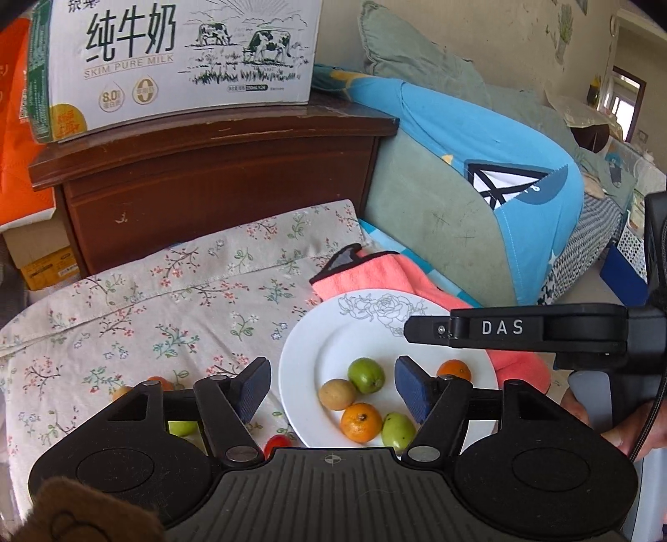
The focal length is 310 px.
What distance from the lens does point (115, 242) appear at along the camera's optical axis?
0.302m

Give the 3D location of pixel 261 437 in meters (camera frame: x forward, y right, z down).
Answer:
(0.223, -0.058, 0.118)

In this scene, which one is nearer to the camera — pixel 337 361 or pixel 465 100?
pixel 337 361

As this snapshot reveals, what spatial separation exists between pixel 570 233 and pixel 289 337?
347 mm

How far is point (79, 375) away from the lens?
8.68 inches

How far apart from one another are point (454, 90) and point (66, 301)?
99.8 centimetres

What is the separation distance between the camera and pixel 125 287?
0.293 meters

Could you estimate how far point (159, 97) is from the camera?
26.8 cm

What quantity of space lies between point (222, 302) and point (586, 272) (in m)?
1.755

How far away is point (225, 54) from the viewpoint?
0.281m

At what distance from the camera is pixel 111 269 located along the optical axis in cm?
29.0

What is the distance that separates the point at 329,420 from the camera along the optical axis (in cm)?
23.7

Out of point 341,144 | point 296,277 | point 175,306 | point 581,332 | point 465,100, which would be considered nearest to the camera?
point 581,332

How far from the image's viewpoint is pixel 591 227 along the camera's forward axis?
0.736 meters

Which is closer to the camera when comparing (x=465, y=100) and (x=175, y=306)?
(x=175, y=306)

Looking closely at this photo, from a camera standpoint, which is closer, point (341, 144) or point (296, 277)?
point (296, 277)

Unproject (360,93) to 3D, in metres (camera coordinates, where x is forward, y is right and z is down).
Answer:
(0.472, 0.046, -0.343)

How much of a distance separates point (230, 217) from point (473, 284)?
0.345m

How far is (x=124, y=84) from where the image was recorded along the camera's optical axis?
0.757ft

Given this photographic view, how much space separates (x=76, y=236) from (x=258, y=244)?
0.770 feet

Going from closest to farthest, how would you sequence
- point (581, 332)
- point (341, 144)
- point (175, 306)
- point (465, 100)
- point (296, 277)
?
point (581, 332)
point (175, 306)
point (296, 277)
point (341, 144)
point (465, 100)

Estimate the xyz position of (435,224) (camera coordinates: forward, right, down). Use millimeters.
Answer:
(436, 149, -94)

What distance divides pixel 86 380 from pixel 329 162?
408 millimetres
